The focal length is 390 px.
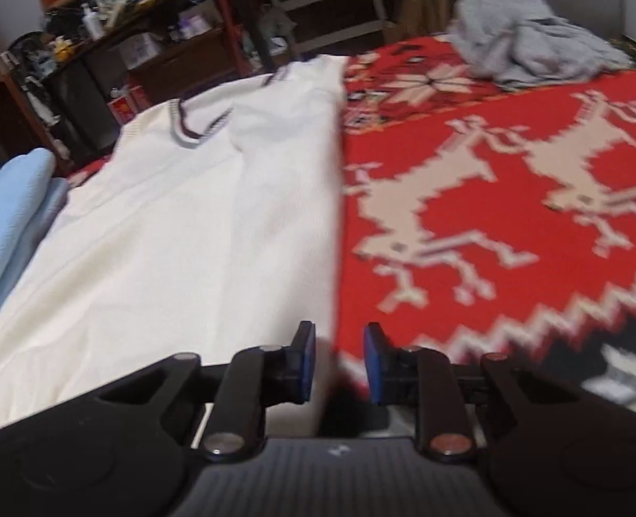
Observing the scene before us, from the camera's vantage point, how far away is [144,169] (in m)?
0.414

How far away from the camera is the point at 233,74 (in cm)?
145.0

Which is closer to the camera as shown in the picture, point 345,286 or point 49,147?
point 345,286

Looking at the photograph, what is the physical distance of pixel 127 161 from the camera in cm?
44.9

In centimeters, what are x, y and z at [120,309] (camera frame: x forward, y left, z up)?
(24.6, 13.8, -3.7)

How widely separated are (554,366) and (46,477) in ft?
0.545

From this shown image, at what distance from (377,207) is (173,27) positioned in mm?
1694

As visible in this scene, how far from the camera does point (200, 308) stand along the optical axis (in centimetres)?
22.0

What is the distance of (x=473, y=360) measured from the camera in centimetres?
15.1

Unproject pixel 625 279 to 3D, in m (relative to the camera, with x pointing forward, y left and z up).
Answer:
(0.141, -0.144, -0.012)

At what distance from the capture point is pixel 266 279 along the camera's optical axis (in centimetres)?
19.8

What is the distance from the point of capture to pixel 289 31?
4.676 feet

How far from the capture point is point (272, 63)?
133.1cm

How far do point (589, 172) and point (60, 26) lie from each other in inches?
85.39

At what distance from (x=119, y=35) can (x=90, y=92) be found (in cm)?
69.5

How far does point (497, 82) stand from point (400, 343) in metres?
0.250

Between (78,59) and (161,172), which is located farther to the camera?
(78,59)

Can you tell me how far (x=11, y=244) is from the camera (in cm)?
35.9

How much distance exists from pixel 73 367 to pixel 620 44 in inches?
65.62

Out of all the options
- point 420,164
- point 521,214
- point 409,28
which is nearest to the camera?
point 521,214

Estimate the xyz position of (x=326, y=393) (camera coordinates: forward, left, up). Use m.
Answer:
(0.158, -0.003, -0.057)

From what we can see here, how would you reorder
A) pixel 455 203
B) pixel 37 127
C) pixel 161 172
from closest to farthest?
pixel 455 203 → pixel 161 172 → pixel 37 127

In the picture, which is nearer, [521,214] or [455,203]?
[521,214]
